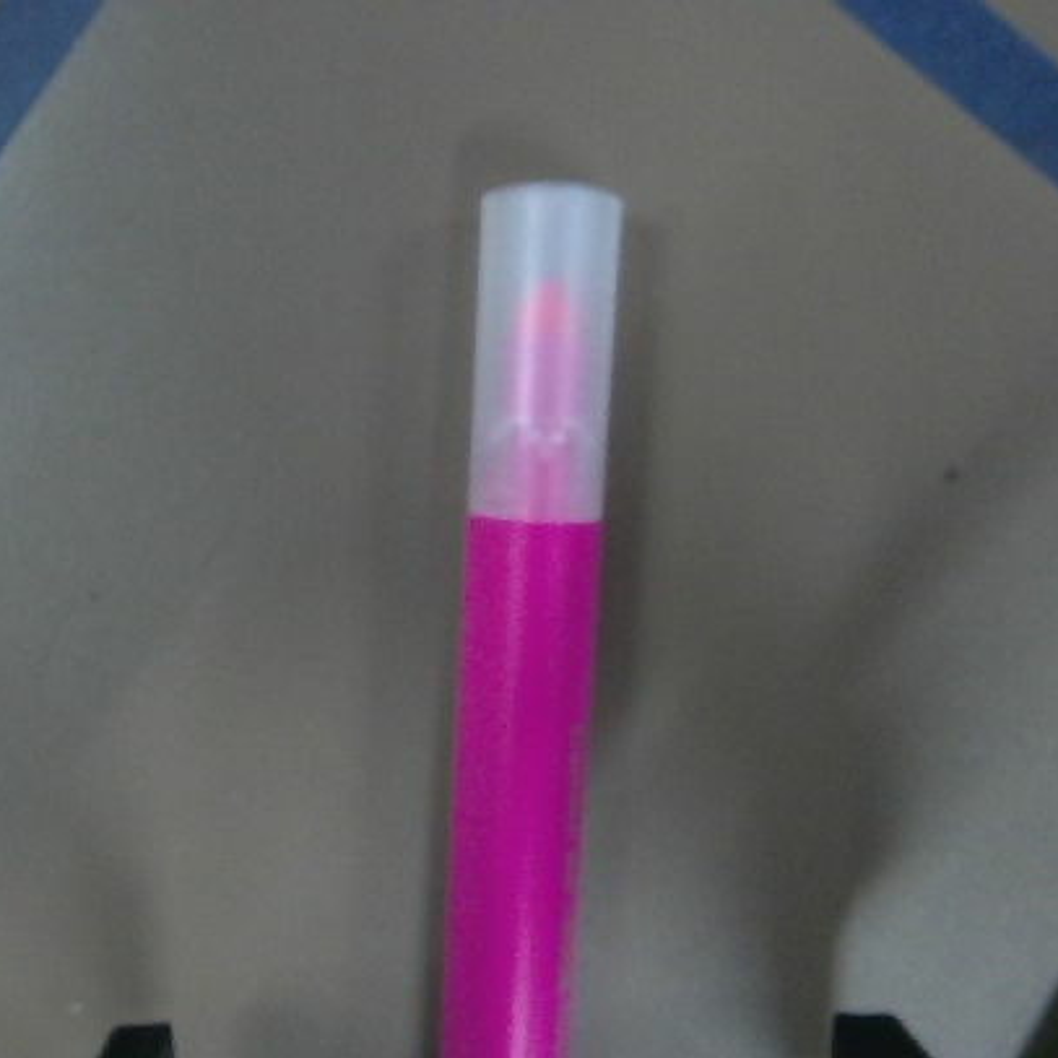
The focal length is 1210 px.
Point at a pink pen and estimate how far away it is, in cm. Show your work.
Pixel: (549, 235)
Edge pixels: (459, 713), (589, 720)
Size in pixels = √((589 − 459)² + (720 − 713)²) = 130 px
Physical size ≈ 1.5 cm
Depth = focal length × physical size / size in pixels = 1210 × 1.5 / 130 = 14.0 cm
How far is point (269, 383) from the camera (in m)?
0.146
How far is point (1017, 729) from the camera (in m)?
0.145
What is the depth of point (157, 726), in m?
0.154
